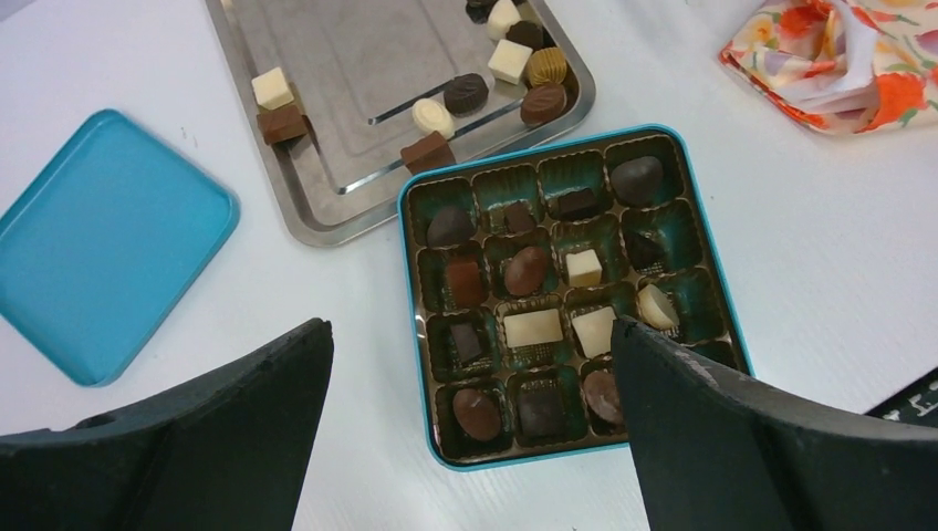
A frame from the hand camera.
1. Coming at the cream cube at column 271, row 87 from the side opposite the rounded chocolate at column 477, row 414: is that the right or left in the camera image?
[A] left
[B] right
A
2. On the horizontal interval spanning the centers of the rounded chocolate at column 477, row 414 and the cream cube at column 271, row 87, which end, left or right, is the rounded chocolate at column 477, row 414 at?
[A] right
[B] left
A
